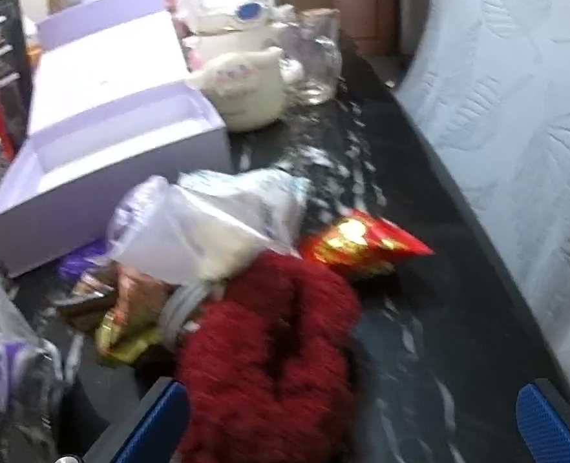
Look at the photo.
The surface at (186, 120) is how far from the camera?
Along the camera's viewing axis, the surface at (186, 120) is 49.8 cm out.
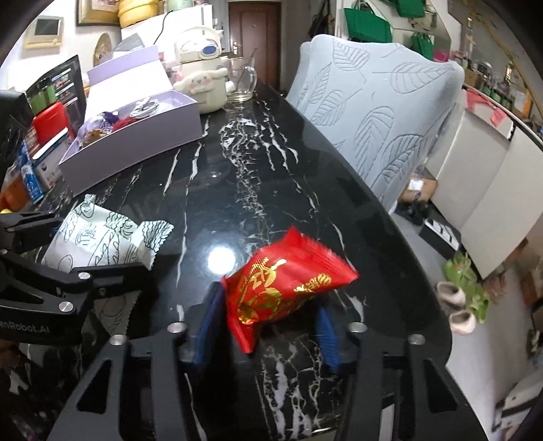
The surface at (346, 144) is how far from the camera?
Along the camera's viewing axis, the surface at (346, 144) is 37.1 cm out.
